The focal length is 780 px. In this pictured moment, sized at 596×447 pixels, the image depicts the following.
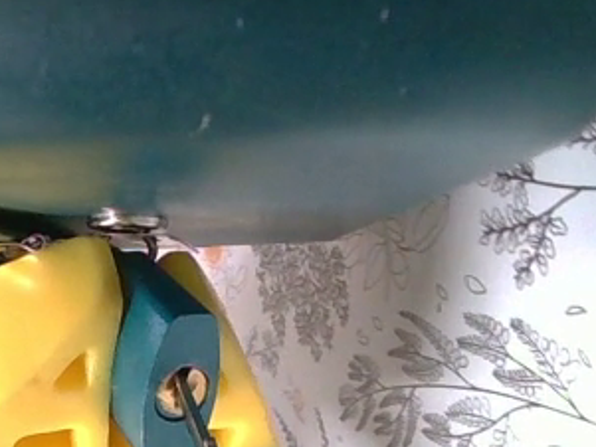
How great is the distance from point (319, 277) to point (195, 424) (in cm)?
13.9

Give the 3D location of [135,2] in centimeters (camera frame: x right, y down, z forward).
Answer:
(-1.0, -1.4, 4.9)

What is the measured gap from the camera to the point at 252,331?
310 millimetres

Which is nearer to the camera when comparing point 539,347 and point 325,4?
point 325,4

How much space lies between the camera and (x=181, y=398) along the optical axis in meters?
0.104

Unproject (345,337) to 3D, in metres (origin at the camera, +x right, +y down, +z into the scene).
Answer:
(0.013, 0.033, 0.228)

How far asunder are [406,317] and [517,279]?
4.5cm

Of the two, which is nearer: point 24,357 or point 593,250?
point 24,357

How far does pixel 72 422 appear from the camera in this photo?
10.7 centimetres

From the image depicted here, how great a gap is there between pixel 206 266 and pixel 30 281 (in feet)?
0.849

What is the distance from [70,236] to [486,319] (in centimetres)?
8.9

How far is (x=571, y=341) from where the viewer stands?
139mm

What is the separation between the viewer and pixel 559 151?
13.8 centimetres

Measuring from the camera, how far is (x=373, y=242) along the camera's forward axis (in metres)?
0.207

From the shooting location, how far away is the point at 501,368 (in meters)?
0.158

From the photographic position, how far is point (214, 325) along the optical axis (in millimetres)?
105

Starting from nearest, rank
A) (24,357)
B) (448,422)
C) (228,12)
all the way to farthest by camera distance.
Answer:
(228,12) → (24,357) → (448,422)
